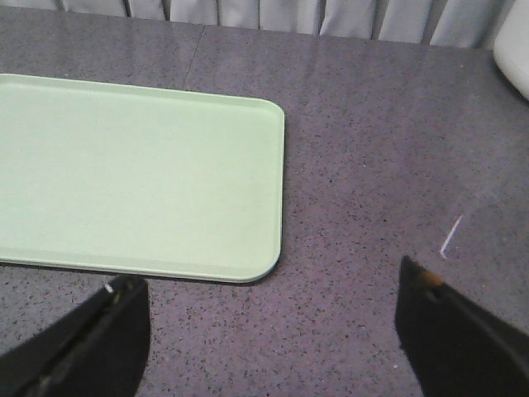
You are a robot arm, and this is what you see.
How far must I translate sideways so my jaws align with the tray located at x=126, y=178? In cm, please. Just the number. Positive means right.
-14.0
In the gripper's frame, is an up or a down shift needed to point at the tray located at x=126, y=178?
down
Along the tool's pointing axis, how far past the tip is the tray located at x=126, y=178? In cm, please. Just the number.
28.4
